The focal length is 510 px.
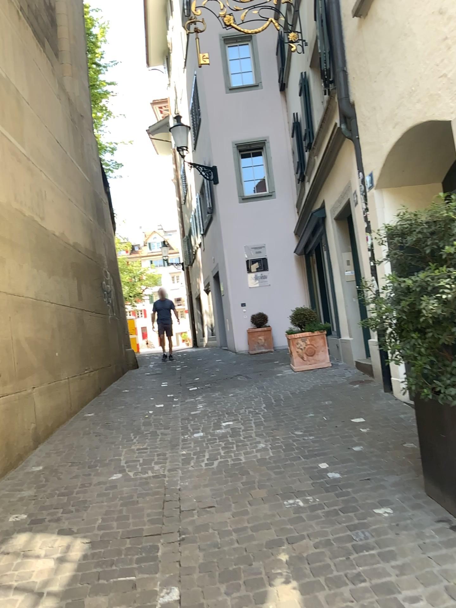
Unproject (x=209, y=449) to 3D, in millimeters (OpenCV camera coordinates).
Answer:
(-168, 1241, 4312)

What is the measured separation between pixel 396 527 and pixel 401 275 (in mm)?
1293

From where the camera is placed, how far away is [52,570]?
2559 mm

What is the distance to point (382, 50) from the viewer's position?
14.4 ft

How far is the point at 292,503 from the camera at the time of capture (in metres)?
3.02

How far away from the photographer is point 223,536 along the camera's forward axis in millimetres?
2730

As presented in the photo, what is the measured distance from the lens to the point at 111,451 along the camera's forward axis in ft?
14.7

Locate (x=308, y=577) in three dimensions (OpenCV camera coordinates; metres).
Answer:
(0.35, 1.21, 2.25)

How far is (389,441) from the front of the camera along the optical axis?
3.89 meters

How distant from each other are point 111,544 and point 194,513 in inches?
20.7

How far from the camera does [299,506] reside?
297 cm

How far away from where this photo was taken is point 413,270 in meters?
2.65

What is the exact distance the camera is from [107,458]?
4277 mm

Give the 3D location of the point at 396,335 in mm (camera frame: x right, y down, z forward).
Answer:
(895, 174, 2721)

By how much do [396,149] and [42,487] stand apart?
3.94 m

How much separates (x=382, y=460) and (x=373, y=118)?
301 cm
